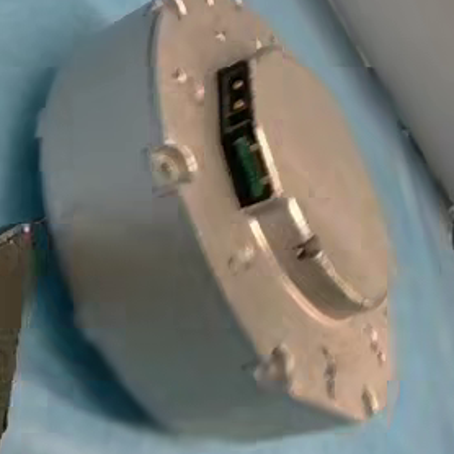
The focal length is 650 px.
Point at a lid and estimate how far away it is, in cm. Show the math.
Position in the image: (301, 196)
Edges: (148, 3), (280, 434)
Size in pixels = sqrt((280 - 148)**2 + (434 - 3)**2) = 451 px
Physical size ~ 8.6 cm
Depth = focal length * physical size / size in pixels = 650 * 8.6 / 451 = 12.4 cm
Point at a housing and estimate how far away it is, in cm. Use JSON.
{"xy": [131, 227], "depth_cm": 11.0}
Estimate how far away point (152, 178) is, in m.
0.11
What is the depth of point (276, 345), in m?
0.11
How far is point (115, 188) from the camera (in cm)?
11.1
